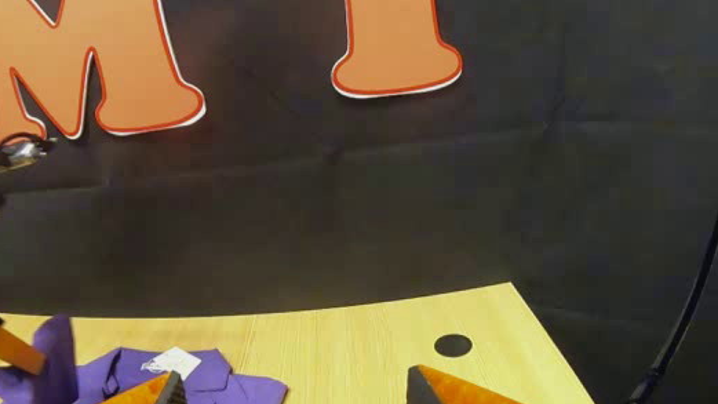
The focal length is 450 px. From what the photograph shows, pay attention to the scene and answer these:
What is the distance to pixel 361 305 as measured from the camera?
2.398 feet

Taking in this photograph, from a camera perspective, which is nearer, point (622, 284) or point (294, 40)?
point (294, 40)

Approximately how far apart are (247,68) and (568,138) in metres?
0.441

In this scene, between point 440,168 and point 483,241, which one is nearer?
point 440,168

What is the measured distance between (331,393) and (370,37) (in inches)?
19.41

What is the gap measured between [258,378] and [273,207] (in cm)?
26.5

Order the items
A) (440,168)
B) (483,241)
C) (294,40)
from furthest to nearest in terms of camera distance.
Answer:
(483,241) → (440,168) → (294,40)

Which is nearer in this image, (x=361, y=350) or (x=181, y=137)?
(x=181, y=137)

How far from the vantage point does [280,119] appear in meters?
0.521

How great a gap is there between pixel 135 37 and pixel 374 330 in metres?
0.569

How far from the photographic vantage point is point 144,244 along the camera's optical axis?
0.613 meters

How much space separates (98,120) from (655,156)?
0.816 meters

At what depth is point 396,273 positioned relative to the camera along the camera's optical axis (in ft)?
2.286

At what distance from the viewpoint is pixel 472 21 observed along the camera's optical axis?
47.5 cm

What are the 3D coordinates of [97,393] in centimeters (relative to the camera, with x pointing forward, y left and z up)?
(48.2, 34.7, -30.9)

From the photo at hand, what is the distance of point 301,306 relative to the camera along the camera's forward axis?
72.6 centimetres

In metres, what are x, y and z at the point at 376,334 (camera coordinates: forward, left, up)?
(0.647, -0.033, -0.226)

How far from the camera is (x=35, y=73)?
0.439 meters

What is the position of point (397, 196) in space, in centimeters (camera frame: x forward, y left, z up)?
(60.6, -5.3, 0.8)

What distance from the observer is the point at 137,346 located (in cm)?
62.9

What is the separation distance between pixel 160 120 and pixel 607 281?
2.561ft

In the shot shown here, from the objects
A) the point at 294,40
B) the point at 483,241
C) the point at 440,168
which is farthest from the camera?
the point at 483,241

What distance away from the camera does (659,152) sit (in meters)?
0.587
